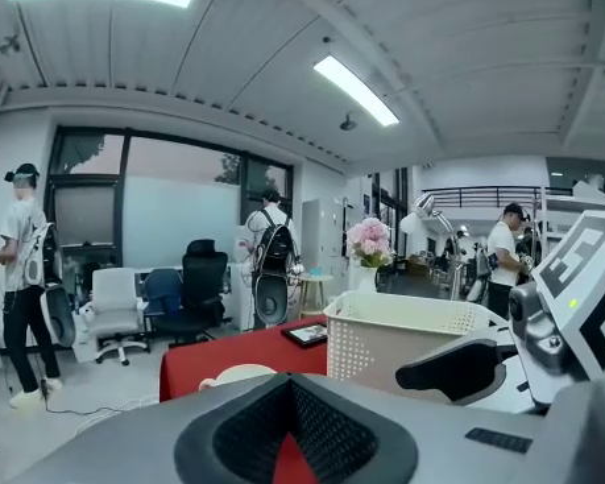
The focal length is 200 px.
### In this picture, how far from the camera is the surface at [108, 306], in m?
1.405 meters from the camera.

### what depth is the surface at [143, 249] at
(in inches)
I'd say 80.1 inches.

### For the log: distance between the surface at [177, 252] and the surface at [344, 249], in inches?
Around 104.2 inches.

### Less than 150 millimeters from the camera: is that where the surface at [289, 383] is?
Yes

